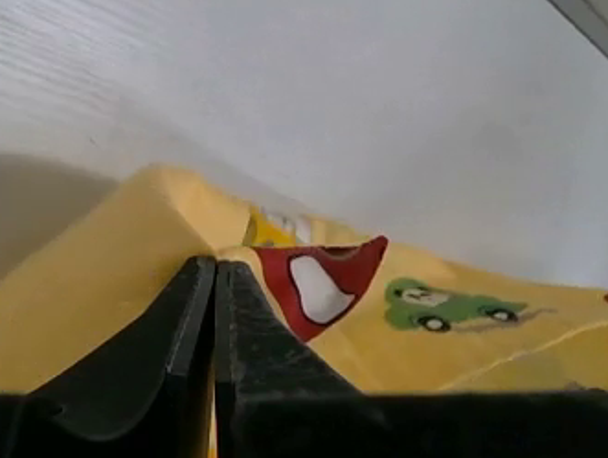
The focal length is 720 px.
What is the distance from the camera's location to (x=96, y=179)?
0.263m

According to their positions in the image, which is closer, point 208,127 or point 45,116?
point 45,116

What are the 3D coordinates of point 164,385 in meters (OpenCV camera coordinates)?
(-0.016, 0.018, 0.082)

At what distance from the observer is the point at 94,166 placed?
0.858 ft

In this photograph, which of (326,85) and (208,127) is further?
(326,85)

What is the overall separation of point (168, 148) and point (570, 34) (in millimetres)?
401

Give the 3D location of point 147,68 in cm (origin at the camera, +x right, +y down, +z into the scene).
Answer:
(-6.0, -6.1, 27.0)

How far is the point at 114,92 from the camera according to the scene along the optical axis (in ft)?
0.856

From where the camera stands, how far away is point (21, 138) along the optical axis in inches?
9.30

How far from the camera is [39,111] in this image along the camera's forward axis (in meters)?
0.239

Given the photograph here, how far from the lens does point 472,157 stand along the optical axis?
1.592ft

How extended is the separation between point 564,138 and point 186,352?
0.561 m

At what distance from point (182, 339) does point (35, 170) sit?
168 millimetres

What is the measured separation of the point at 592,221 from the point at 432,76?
13.32 inches

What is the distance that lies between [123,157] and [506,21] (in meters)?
0.313

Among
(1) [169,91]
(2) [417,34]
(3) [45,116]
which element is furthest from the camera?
(2) [417,34]

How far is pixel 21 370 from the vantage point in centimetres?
16.5

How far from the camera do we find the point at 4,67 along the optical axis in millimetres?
226

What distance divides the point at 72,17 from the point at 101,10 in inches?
0.50

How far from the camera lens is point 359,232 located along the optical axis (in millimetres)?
397

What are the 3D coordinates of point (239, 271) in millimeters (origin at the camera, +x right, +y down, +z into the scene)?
(-12, 8, 134)

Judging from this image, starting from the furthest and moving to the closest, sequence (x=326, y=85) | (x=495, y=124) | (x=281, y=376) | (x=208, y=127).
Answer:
(x=495, y=124) → (x=326, y=85) → (x=208, y=127) → (x=281, y=376)

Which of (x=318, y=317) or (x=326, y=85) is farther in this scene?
(x=326, y=85)
